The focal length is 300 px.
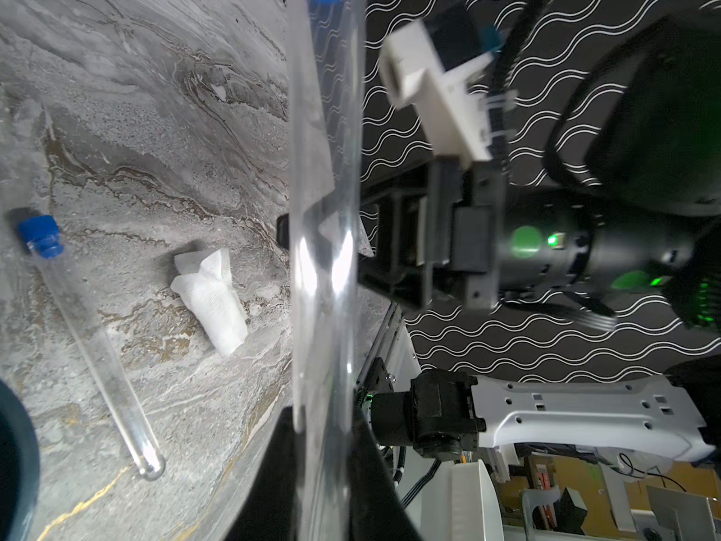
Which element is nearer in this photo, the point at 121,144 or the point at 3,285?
the point at 3,285

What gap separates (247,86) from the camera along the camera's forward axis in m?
0.37

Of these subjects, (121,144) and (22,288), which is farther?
(121,144)

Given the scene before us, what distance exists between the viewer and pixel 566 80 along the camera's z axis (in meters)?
0.50

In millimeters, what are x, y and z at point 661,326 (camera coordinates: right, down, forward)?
(495, 85, 571)

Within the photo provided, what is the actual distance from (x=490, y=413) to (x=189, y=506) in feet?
1.00

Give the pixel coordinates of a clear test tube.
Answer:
[324, 188]

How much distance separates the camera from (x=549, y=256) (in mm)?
169

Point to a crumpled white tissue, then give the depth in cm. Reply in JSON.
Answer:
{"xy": [211, 299], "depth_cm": 22.8}

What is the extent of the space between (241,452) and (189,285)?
0.14 meters

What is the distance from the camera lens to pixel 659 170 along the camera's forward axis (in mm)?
154

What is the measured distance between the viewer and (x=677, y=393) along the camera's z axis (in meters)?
0.33

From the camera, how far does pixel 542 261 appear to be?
16.9cm

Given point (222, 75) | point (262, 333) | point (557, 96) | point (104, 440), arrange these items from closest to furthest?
point (104, 440) < point (262, 333) < point (222, 75) < point (557, 96)

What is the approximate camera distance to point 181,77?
0.884 feet

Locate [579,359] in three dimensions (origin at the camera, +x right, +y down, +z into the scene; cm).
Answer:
(40.7, 15.4, 63.1)

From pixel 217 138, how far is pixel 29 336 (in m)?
0.23

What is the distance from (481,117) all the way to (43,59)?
10.91 inches

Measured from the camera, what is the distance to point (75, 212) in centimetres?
16.9
